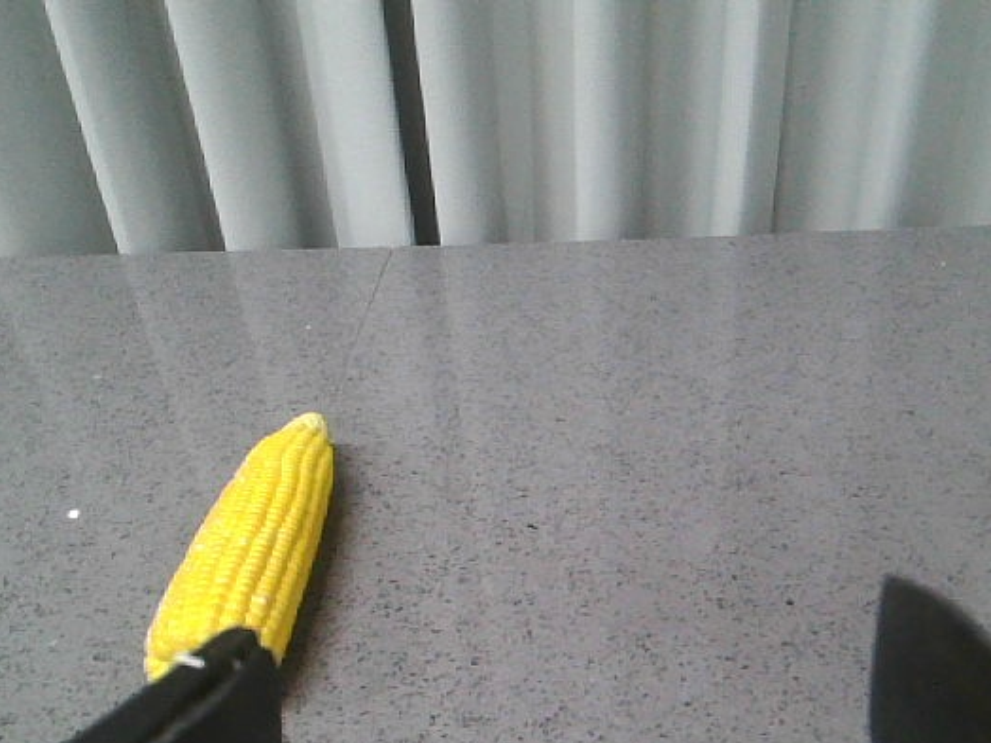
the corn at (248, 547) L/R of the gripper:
Left
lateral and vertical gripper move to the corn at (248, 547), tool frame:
13 cm left, 10 cm down
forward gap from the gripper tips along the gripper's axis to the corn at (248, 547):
24 cm
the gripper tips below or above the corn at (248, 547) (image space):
Below
